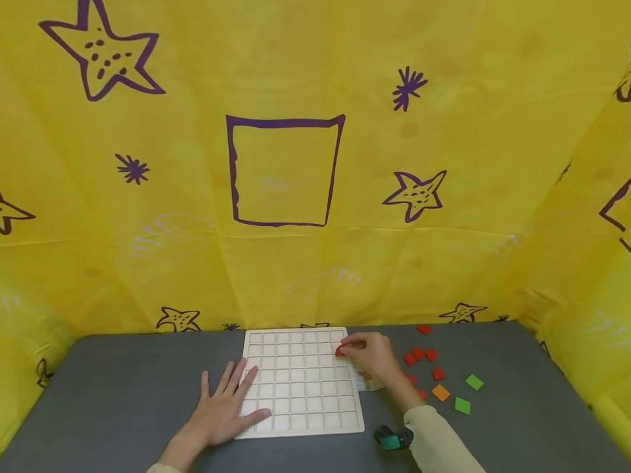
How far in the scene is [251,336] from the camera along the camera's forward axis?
0.669m

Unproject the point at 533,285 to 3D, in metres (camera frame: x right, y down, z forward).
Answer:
(0.459, 0.114, 0.651)

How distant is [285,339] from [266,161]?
447 millimetres

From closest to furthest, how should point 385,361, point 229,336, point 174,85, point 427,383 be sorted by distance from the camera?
point 174,85 < point 385,361 < point 427,383 < point 229,336

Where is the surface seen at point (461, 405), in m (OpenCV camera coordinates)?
(0.270, 0.348, 0.570)

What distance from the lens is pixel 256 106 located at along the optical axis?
359mm

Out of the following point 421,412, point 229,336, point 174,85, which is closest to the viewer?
point 174,85

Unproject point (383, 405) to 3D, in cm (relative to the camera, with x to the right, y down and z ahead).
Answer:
(12.2, 33.7, 55.2)

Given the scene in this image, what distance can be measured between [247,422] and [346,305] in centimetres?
29.9

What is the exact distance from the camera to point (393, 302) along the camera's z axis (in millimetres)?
676

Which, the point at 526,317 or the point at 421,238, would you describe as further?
the point at 526,317

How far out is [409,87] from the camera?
37.4 cm

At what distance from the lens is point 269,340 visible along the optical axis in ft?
2.177

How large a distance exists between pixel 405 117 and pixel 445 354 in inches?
21.36

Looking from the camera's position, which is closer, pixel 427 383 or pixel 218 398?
pixel 218 398

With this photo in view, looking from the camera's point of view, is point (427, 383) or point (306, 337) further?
point (306, 337)

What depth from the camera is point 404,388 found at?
480 millimetres

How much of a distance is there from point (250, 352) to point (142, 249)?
1.029ft

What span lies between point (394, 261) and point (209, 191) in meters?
0.363

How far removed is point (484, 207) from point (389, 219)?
0.516 feet

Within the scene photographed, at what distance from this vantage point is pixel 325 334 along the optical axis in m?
0.679

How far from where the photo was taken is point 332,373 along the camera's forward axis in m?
0.611

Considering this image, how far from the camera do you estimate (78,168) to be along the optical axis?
15.20 inches
